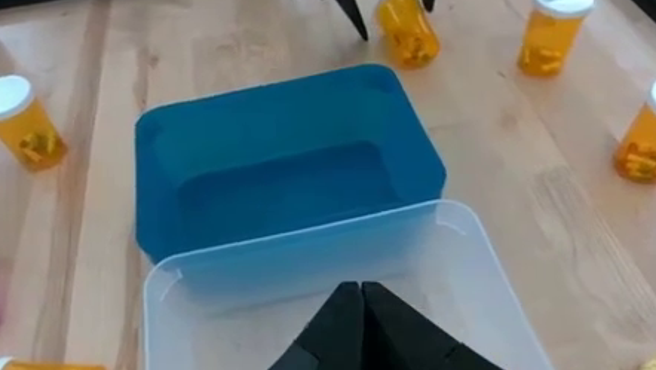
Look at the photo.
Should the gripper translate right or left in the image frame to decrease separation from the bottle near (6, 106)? left
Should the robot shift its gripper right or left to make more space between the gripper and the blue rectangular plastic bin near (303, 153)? right
